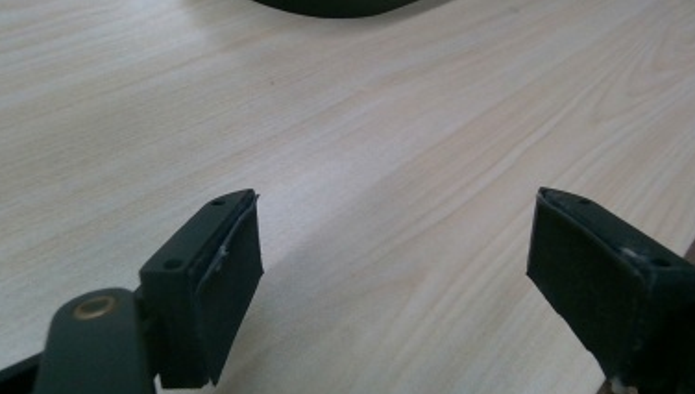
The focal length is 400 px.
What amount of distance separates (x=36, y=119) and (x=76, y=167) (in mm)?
23

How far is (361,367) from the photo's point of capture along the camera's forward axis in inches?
4.99

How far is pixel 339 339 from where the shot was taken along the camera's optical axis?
129 mm

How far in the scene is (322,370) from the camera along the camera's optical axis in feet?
0.41

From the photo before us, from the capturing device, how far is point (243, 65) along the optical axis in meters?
0.17

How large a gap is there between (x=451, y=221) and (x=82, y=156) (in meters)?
0.13

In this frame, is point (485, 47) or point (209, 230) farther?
point (485, 47)

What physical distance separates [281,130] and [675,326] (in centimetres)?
13.1

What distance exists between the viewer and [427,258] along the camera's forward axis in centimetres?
14.9

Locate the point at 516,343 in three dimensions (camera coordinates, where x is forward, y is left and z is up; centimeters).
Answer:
(14.2, -6.1, -5.2)

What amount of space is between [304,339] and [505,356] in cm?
7.1

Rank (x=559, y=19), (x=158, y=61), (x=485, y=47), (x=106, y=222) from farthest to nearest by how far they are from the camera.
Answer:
1. (x=559, y=19)
2. (x=485, y=47)
3. (x=158, y=61)
4. (x=106, y=222)

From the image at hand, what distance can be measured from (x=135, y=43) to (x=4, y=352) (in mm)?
113

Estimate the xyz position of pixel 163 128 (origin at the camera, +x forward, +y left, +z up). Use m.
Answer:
(0.145, 0.066, 0.025)

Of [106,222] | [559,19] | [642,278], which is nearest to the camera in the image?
[642,278]

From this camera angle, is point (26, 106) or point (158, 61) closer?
point (26, 106)

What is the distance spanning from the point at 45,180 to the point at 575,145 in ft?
0.72

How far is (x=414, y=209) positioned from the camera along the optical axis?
0.16m

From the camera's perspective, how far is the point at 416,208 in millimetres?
157

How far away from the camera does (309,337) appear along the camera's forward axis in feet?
0.42

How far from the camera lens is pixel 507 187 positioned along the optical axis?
17.3cm

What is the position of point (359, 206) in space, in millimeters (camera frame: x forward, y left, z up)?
(151, -5, -3)
